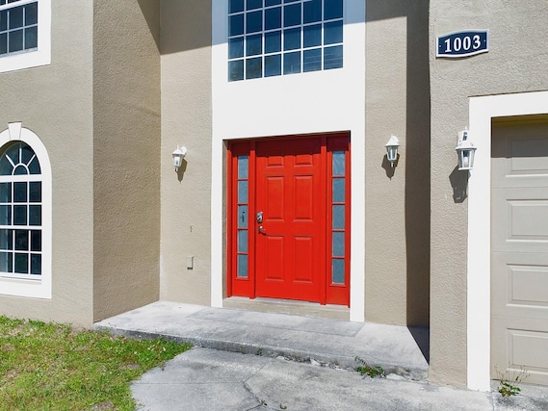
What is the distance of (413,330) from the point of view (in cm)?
480

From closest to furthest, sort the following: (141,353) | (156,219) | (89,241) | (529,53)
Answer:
1. (529,53)
2. (141,353)
3. (89,241)
4. (156,219)

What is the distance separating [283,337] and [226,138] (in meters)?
2.73

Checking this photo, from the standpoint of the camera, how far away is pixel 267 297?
580 centimetres

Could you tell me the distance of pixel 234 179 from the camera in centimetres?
596

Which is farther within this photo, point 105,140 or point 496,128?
point 105,140

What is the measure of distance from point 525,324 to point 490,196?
1.12 m

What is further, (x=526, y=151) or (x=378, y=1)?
(x=378, y=1)

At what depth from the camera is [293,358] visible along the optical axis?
4198mm

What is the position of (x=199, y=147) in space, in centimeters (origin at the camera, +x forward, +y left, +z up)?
(599, 103, 81)

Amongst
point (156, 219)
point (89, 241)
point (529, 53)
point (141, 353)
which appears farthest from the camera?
point (156, 219)

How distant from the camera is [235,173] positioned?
19.6 ft

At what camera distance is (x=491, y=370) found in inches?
147

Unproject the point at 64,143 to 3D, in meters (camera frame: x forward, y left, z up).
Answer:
(5.39, 2.63, 0.77)

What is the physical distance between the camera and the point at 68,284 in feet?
17.5

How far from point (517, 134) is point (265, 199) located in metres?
3.11

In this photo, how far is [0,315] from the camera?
578 centimetres

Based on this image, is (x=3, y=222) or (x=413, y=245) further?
(x=3, y=222)

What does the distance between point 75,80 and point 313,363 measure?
4319mm

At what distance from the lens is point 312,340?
4.46 m

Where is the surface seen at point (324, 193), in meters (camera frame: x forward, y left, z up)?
(5.45, -0.64, 0.15)

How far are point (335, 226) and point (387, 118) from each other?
1453 millimetres

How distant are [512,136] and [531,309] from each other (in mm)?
1482
